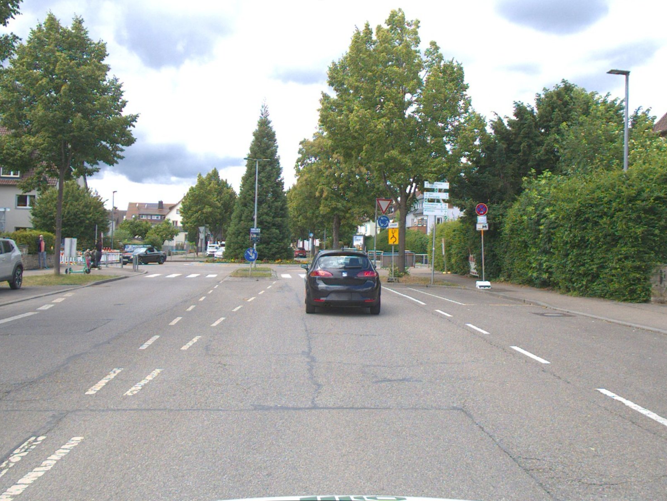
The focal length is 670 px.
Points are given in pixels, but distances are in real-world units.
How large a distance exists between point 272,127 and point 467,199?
29.0 metres

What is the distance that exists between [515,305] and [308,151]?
2359 inches

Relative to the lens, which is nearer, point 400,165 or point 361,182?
point 400,165

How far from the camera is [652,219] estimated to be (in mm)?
17695

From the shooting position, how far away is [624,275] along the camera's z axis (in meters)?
18.4

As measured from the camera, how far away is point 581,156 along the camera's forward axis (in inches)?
876

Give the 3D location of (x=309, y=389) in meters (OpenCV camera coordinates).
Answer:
(-0.26, 1.43, 7.28)

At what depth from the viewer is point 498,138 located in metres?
29.0

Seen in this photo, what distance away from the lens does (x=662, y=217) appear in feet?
58.1

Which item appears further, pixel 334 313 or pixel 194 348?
pixel 334 313

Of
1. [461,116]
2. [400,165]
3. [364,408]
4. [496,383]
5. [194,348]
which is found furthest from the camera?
[461,116]

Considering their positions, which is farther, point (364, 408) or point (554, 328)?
point (554, 328)

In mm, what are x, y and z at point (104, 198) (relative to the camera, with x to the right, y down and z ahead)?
(-20911, -4471, 60940)

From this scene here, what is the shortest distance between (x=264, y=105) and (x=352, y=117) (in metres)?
30.3

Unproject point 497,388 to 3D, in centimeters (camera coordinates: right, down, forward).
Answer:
(183, 147, 755)

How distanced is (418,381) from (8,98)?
24.6m

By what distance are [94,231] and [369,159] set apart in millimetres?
38289

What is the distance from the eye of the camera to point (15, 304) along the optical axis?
57.5 ft

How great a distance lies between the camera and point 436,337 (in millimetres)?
11765

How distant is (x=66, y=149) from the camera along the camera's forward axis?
27.8 metres

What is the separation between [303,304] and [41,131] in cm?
1691

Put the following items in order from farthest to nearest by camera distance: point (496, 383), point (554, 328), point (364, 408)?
1. point (554, 328)
2. point (496, 383)
3. point (364, 408)

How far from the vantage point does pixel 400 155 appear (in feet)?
90.9
